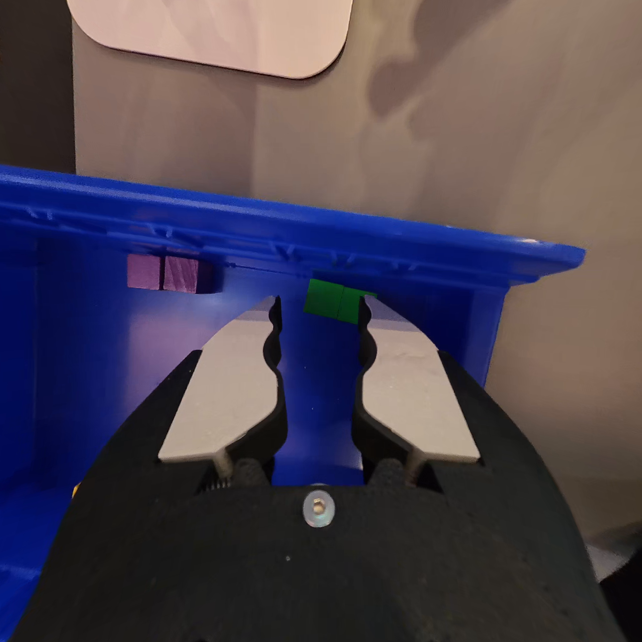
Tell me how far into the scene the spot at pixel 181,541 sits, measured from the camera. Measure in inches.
1.8 inches
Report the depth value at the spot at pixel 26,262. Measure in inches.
6.9 inches
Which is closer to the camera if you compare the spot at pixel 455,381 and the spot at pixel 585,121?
the spot at pixel 455,381
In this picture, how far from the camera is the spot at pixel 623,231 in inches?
6.6 inches
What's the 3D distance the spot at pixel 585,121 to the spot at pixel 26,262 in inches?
14.1 inches
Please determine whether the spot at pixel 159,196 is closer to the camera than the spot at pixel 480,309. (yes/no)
yes
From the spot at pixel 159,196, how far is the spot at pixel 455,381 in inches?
4.0 inches
